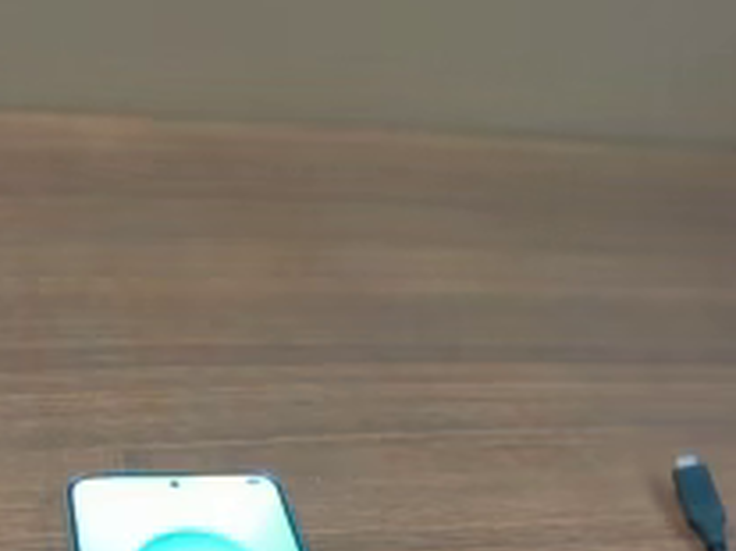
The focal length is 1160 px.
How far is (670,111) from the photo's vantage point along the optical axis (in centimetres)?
73.9

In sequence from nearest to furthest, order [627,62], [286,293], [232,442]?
[232,442] → [286,293] → [627,62]

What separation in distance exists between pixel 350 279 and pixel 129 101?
0.19 m

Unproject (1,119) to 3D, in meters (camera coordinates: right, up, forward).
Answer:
(-0.193, 0.083, 0.584)

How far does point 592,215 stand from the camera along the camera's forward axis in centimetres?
63.0

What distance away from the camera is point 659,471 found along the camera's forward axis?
0.45 m

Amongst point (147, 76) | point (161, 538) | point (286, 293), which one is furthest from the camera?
point (147, 76)

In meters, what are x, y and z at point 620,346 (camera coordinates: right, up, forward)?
(0.104, -0.030, 0.518)

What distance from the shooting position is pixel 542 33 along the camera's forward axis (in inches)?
26.83

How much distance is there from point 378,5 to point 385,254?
0.17 m

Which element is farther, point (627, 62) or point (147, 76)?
point (627, 62)

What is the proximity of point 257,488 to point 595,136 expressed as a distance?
41.8cm

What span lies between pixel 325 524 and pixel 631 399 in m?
0.16

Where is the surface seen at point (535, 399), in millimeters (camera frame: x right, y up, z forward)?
(62, -48, 467)

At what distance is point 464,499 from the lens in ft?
1.33

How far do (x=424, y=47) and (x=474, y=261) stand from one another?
0.526ft

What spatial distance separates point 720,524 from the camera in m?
0.42

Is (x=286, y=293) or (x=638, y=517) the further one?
(x=286, y=293)

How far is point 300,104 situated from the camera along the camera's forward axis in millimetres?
654

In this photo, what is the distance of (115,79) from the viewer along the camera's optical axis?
2.003 feet

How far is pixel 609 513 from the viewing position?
0.42 metres

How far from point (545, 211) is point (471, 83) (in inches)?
4.09
